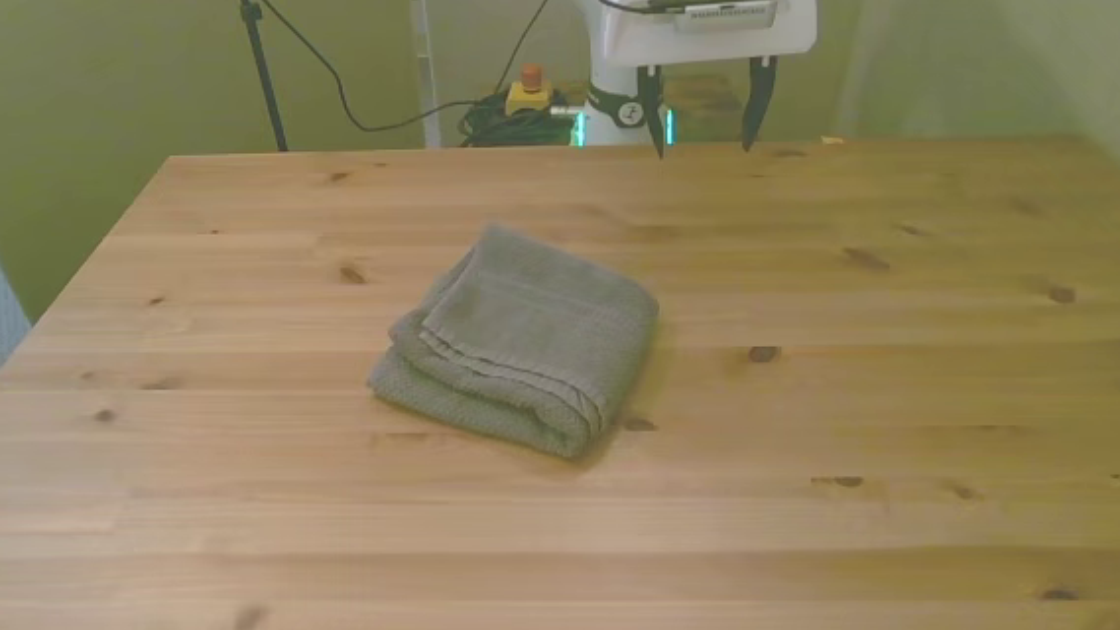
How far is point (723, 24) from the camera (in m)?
0.704
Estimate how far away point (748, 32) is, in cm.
70.8
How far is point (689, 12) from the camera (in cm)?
70.2
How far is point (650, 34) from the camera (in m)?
0.708
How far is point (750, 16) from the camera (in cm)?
70.2
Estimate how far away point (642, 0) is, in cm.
68.7
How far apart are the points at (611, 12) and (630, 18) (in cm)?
2.1
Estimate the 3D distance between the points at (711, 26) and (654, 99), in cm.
8.5
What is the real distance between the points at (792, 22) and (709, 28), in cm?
7.5
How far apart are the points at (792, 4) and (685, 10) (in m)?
0.095
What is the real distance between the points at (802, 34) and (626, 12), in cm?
16.4
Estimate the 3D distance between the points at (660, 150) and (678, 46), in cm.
10.8
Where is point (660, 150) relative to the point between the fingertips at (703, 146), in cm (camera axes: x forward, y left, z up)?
-1.1, 4.6, -0.5
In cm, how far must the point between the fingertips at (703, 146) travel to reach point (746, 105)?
5.8
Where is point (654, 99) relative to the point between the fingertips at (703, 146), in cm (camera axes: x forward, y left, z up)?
-3.6, 5.6, 4.3
